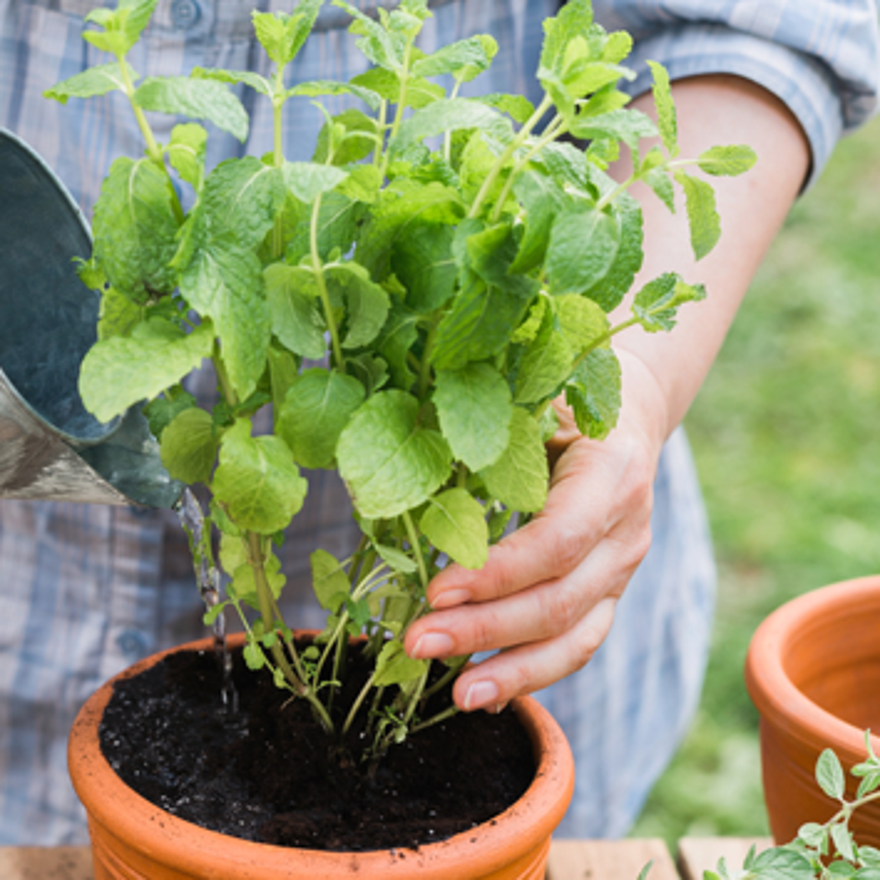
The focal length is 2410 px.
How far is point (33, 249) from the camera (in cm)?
91.1
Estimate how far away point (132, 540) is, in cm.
110.9
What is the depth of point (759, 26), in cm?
105.4
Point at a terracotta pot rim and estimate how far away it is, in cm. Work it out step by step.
Location: (319, 863)
Edges: (80, 799), (548, 834)
Size in pixels = sqrt((548 - 80)**2 + (834 - 799)**2) = 469 px
Real size ~ 15.7 cm
Depth = focal length * real size / size in pixels = 2410 * 15.7 / 469 = 80.7 cm
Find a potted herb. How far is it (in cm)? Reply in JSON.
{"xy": [428, 448], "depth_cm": 78.5}
